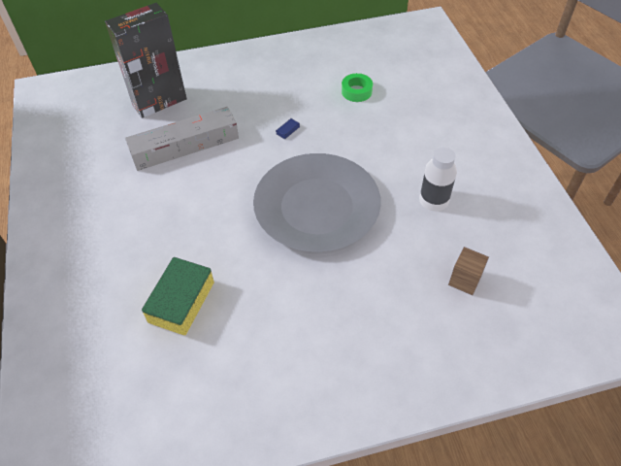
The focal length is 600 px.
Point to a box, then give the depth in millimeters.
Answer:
[147,58], 950 millimeters

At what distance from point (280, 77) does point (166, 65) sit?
0.209 m

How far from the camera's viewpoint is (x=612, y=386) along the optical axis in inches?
29.72

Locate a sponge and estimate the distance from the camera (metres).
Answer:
[179, 295], 0.775 metres

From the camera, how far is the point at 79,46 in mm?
1272

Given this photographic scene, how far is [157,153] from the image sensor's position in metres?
0.943

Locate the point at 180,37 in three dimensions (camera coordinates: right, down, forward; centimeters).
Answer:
(-28.4, -42.8, 131.7)

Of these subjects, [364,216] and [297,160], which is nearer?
[364,216]

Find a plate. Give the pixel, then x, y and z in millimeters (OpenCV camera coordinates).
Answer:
[316, 202], at (9, -46, 904)

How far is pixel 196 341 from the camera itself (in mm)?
775

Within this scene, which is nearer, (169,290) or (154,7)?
(169,290)

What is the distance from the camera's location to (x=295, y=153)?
3.182ft

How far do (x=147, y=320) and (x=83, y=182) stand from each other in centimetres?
28.7

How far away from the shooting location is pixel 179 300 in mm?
771

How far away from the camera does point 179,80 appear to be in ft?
3.321

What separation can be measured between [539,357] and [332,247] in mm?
302

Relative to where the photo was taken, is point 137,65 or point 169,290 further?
point 137,65

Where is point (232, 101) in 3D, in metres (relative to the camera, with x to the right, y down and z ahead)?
(-0.136, -0.229, 1.046)

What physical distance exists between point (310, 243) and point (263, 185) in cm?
12.7

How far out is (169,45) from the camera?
955 mm
